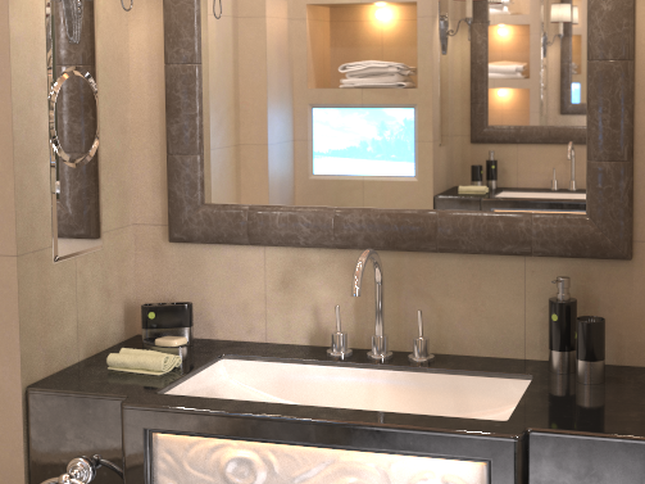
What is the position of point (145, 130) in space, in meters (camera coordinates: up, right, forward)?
(0.28, -0.44, 2.86)

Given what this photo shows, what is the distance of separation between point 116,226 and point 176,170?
0.20 m

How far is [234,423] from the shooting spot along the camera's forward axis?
2.28 meters

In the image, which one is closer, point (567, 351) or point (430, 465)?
point (430, 465)

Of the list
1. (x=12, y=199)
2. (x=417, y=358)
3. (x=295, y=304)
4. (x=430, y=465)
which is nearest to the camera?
(x=430, y=465)

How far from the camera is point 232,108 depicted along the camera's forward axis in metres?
2.75

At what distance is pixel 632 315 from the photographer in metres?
2.52

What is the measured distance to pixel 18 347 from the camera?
8.13ft

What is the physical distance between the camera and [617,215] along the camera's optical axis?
2465 mm

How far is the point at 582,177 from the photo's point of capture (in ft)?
8.19

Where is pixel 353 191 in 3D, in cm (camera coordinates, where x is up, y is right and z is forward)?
(12, 7, 268)

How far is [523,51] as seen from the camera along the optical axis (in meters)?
2.50

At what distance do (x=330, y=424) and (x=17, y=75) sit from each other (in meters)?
0.98

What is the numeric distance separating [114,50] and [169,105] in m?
0.19

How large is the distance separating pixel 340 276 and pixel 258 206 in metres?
0.26

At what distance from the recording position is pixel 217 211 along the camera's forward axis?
279cm

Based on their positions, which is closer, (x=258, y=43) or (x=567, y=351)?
(x=567, y=351)

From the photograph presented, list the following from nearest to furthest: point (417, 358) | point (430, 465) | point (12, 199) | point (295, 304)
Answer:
point (430, 465) → point (12, 199) → point (417, 358) → point (295, 304)

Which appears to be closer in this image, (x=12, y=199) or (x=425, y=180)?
(x=12, y=199)

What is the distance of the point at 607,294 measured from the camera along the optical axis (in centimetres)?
254

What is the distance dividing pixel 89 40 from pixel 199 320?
74cm

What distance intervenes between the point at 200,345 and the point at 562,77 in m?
1.08

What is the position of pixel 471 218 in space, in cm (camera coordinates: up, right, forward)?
(5, 34, 258)
